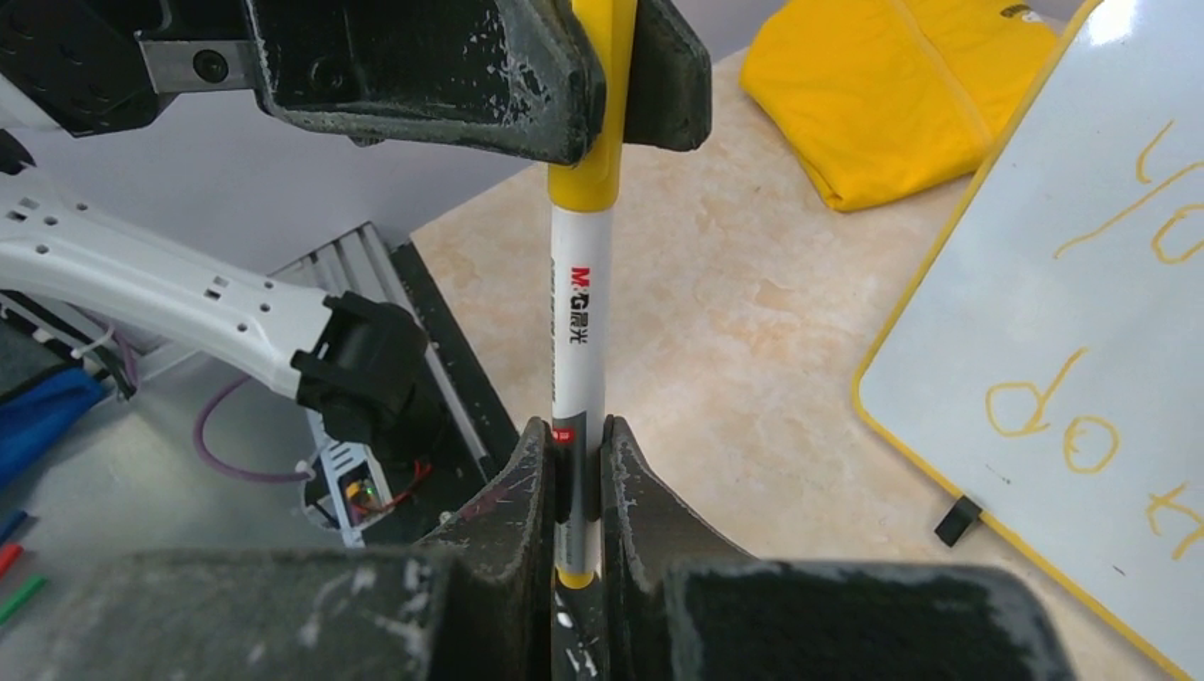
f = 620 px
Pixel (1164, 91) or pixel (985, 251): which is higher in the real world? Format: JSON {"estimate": "pixel (1164, 91)"}
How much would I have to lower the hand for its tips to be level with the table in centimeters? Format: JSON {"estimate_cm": 29.7}
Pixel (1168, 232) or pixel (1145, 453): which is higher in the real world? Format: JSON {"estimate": "pixel (1168, 232)"}
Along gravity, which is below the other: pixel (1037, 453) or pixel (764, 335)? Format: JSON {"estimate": "pixel (764, 335)"}
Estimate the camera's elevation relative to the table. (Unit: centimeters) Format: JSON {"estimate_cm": 42.6}
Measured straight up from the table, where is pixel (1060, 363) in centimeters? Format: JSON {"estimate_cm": 10.6}
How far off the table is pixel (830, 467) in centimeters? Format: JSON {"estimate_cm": 0.0}
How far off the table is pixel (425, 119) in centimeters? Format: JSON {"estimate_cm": 37.6}
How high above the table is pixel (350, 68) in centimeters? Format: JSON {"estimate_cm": 37.6}
